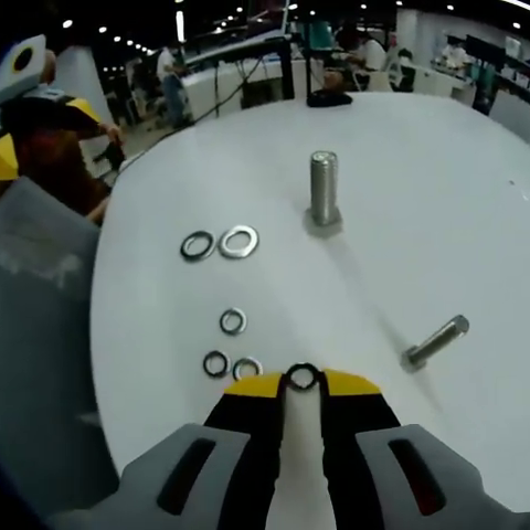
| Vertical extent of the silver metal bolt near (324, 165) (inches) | 3 |
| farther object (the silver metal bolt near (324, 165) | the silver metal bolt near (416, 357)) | silver metal bolt near (324, 165) |
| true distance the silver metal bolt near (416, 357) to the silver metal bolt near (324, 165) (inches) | 5 |
